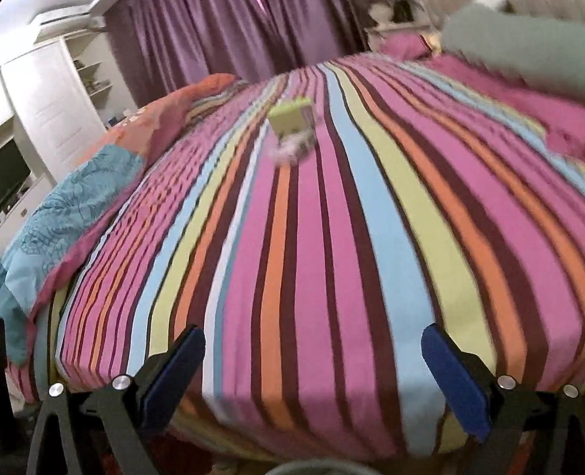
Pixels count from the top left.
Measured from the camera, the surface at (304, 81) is 89.2 cm away.
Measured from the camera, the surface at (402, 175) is 27.7 cm away.
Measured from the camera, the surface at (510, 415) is 4.0 cm away.
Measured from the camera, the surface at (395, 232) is 22.2 cm away.
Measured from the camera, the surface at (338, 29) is 199.5 cm away.
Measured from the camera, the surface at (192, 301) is 25.1 cm away.
